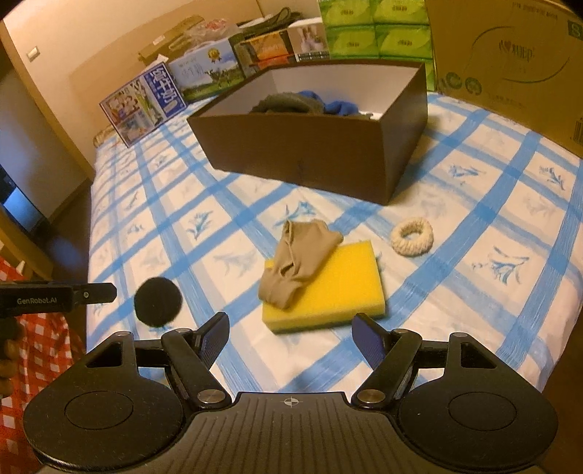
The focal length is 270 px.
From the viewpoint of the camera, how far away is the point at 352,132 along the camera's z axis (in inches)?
10.14

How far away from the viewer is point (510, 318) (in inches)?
7.46

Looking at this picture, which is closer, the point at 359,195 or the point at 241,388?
the point at 241,388

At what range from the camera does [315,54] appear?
1.977 feet

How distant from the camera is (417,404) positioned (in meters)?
0.051

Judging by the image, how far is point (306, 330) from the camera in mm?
254

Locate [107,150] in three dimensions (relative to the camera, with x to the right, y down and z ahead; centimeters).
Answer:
(-82.2, -45.3, 95.4)

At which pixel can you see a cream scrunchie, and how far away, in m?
(411, 236), 0.282 m

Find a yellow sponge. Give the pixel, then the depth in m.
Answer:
(335, 291), 0.234 m

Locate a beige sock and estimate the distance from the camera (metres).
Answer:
[297, 264], 0.246 metres

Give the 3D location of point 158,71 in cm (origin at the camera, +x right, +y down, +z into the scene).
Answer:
(-47.7, -64.8, 73.7)

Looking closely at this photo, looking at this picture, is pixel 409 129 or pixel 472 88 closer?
pixel 409 129

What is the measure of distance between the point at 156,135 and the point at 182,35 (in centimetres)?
79.6

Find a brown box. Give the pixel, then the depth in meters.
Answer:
[310,145], 0.308 meters

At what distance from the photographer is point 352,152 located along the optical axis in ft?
0.919

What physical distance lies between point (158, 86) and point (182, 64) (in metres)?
0.120

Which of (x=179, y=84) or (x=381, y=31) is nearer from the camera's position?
(x=381, y=31)

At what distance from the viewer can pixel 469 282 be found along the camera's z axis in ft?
0.748

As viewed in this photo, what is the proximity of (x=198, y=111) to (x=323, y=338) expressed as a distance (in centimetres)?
41.8

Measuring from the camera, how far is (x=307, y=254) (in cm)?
25.1
